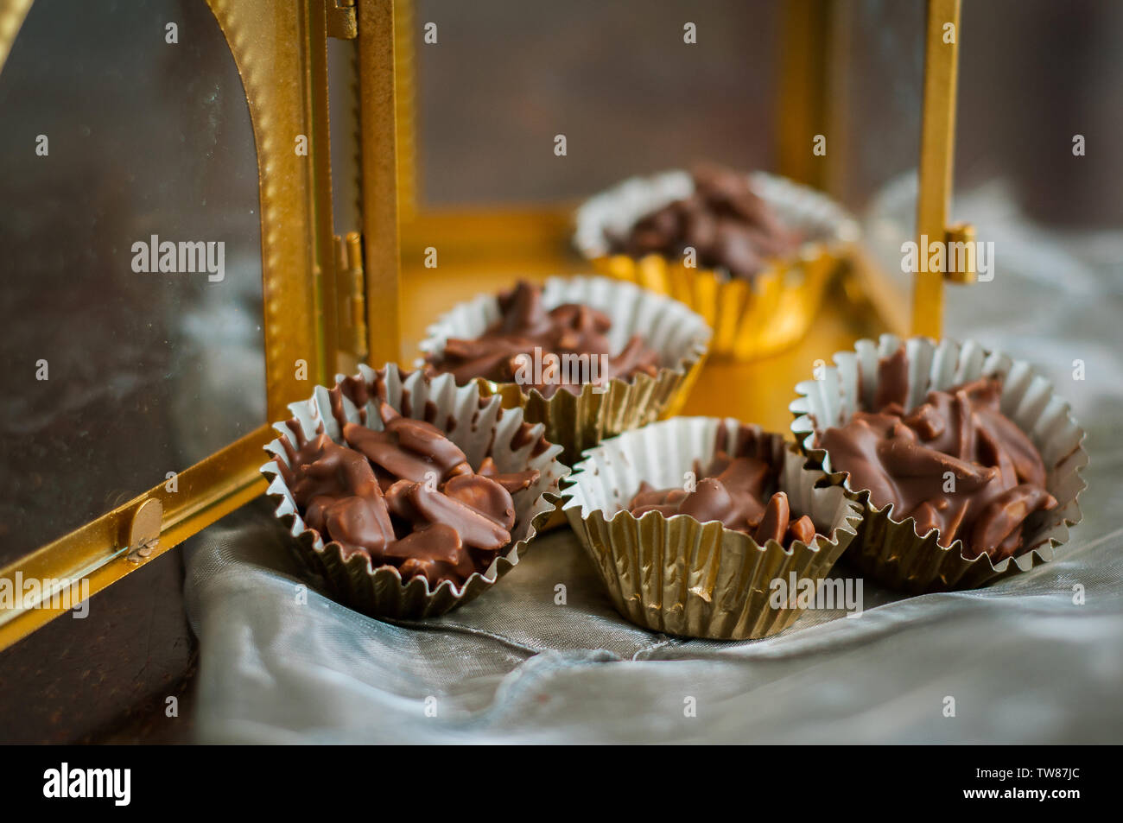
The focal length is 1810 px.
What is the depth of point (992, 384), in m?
0.320
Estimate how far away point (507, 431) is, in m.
0.312
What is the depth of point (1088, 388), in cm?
35.3
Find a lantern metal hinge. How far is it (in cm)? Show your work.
Position in the image: (351, 293)
Endpoints: (348, 231), (356, 356)
Size in pixels = sqrt((356 - 348)**2 + (356 - 231)**2) = 125 px
Actual size ~ 2.2 cm
Depth = focal length * actual size / size in pixels = 1810 * 2.2 / 125 = 31.9 cm
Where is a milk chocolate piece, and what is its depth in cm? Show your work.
Position in the image: (401, 493)
Endpoints: (282, 441), (509, 538)
Size in pixels = sqrt((509 - 282)**2 + (538 - 441)**2) = 247 px
Actual size ~ 4.0 cm
Depth = focal length * actual size / size in pixels = 1810 * 4.0 / 247 = 29.3 cm
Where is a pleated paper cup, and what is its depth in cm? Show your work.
Position in the image: (459, 429)
Endpoints: (287, 526), (545, 440)
Size in pixels = sqrt((545 - 287)**2 + (526 - 440)**2) = 272 px
Actual size ~ 4.6 cm
Depth = focal length * actual size / size in pixels = 1810 * 4.6 / 272 = 30.6 cm
